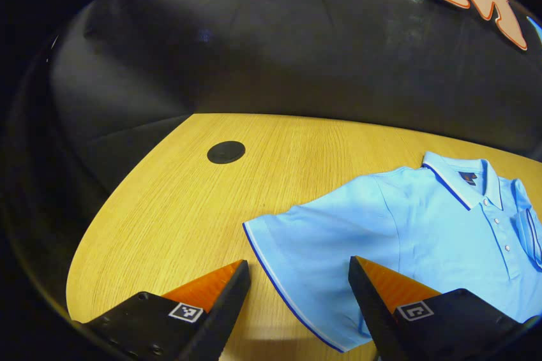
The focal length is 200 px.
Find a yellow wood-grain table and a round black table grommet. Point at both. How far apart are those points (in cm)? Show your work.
Yellow wood-grain table: at (173, 210), depth ≈ 18.6 cm
Round black table grommet: at (226, 152), depth ≈ 27.0 cm
Difference in the image plane ≈ 8.6 cm
Depth difference = 27.0 - 18.6 = 8.4 cm
Distance = √(difference in the image plane² + depth difference²) = √(8.6² + 8.4²) = 12.0 cm
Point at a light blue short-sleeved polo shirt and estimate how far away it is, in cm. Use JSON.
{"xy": [403, 229], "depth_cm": 17.9}
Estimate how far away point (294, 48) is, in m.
0.26
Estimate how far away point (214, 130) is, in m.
0.32
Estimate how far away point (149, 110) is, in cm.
34.0
